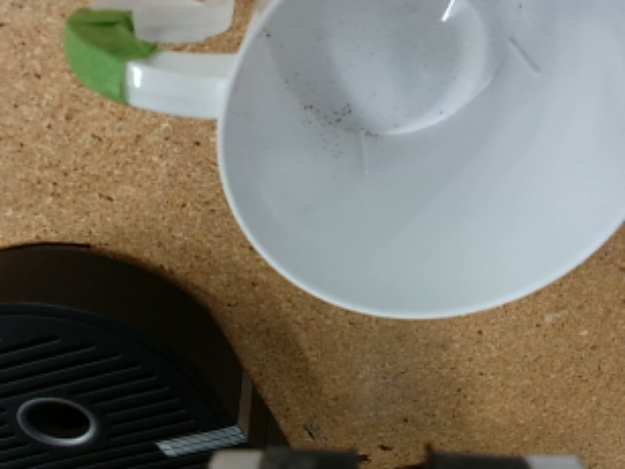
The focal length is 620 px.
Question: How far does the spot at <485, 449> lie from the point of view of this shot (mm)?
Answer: 291 millimeters

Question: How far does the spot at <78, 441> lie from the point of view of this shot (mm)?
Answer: 232 millimeters

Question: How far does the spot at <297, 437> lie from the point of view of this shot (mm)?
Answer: 283 millimeters

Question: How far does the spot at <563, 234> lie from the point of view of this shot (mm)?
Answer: 119 millimeters

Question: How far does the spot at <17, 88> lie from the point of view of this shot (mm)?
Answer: 179 millimeters

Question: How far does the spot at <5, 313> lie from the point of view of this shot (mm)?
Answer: 192 millimeters

